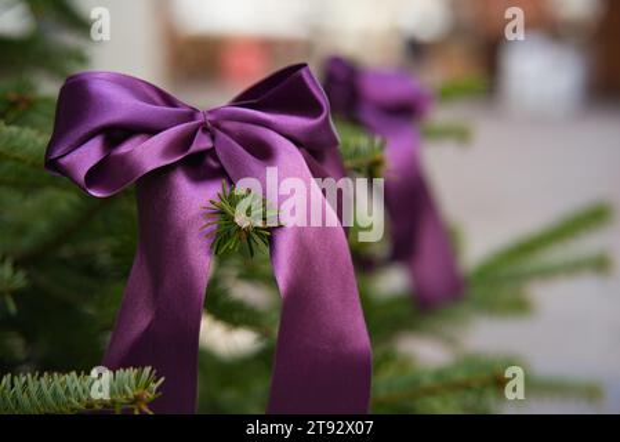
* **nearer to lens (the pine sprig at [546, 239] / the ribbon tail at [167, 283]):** the ribbon tail
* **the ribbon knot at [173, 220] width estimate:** 0.16 m
